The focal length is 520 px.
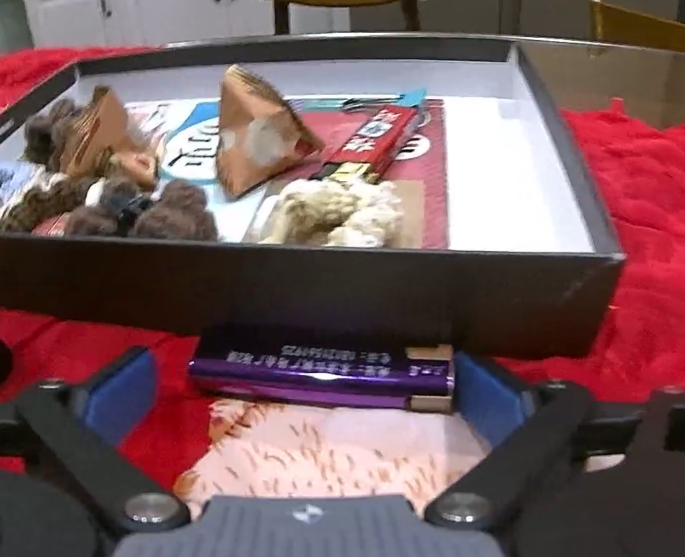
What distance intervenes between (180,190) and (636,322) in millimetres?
176

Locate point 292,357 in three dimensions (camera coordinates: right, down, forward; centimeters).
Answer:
(-1.5, 2.4, 15.9)

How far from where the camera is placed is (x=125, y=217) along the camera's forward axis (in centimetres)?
18.6

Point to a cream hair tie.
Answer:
(337, 209)

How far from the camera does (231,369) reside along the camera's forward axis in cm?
15.7

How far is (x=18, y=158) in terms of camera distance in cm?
29.8

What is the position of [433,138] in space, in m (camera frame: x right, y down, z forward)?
(0.049, -0.074, 0.274)

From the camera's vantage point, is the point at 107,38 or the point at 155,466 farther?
the point at 107,38

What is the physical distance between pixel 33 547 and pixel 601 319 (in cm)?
15.5

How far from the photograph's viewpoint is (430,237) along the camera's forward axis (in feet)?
0.684

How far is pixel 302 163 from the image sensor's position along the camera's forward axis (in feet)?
0.864

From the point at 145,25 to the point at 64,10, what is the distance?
0.389 meters

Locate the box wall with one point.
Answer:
(244,284)

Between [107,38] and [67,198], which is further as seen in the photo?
[107,38]

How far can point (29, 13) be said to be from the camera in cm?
172.9

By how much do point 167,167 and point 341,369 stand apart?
0.172m

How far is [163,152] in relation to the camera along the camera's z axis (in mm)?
286

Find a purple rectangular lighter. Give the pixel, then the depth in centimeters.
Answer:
(323, 369), 15.5 centimeters

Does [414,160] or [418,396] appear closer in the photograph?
[418,396]

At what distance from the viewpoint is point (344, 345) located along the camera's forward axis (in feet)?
0.536
